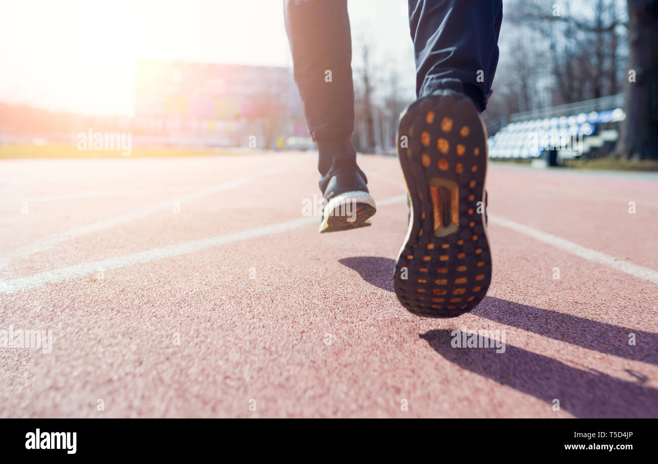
measured depth of the surface at (x=475, y=151) (centimeters) ... 95
the white midsole at (x=346, y=205) camera range (centimeters) ... 104
deeper of the surface at (x=208, y=388) and the surface at (x=342, y=146) ... surface at (x=342, y=146)
depth of the black running shoe at (x=443, y=207) (centimeters) ... 95
distance camera to the surface at (x=316, y=76) (centimeters) ... 107
the black running shoe at (x=443, y=207)–the surface at (x=342, y=146) distance (centimeters) ... 22
